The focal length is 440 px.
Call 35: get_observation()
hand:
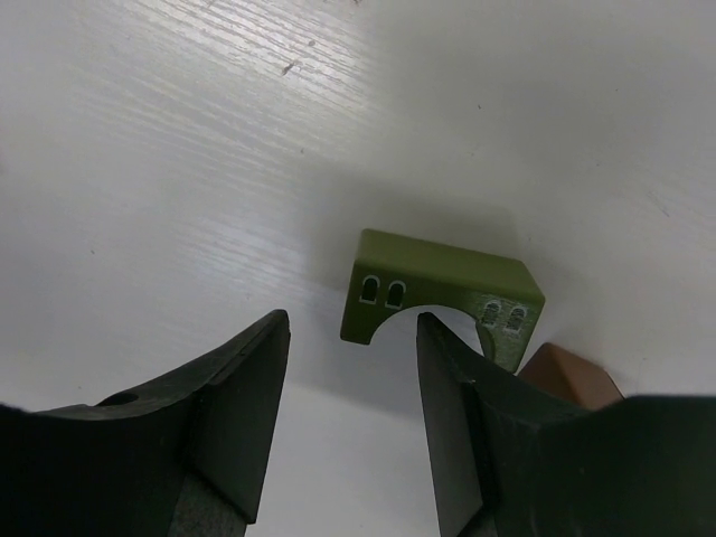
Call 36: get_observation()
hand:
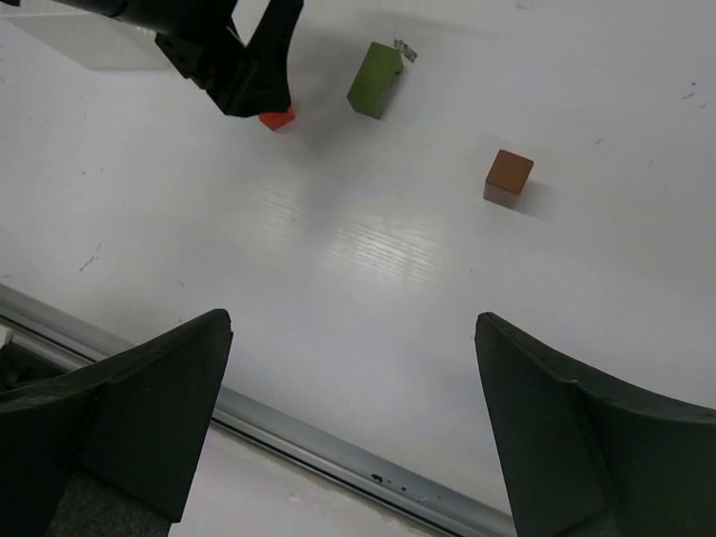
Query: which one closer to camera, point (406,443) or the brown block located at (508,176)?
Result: The brown block located at (508,176)
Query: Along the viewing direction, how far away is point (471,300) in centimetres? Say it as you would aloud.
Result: Forty-one centimetres
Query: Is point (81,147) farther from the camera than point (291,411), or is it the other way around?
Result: Point (81,147)
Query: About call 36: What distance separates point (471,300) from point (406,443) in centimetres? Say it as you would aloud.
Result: Fifteen centimetres
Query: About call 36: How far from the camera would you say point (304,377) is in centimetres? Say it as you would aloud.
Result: Forty-four centimetres
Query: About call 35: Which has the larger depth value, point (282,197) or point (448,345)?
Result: Point (282,197)
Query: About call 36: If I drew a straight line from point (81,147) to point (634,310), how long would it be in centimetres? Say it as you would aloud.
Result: Sixty-two centimetres
